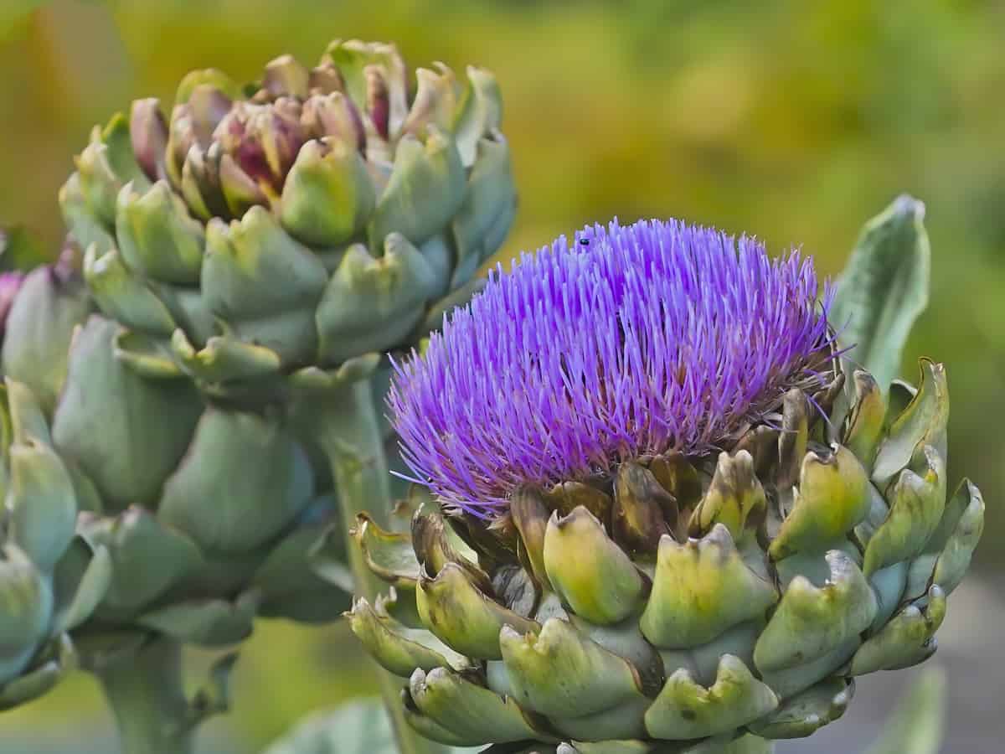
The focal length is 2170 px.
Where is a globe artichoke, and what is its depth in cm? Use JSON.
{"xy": [293, 213], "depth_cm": 47.2}
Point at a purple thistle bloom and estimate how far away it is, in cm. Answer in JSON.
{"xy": [608, 358], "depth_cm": 43.0}
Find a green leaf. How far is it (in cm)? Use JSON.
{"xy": [883, 288], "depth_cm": 52.9}
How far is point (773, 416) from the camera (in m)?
0.430
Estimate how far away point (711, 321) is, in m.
0.432
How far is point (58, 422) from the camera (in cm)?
51.7
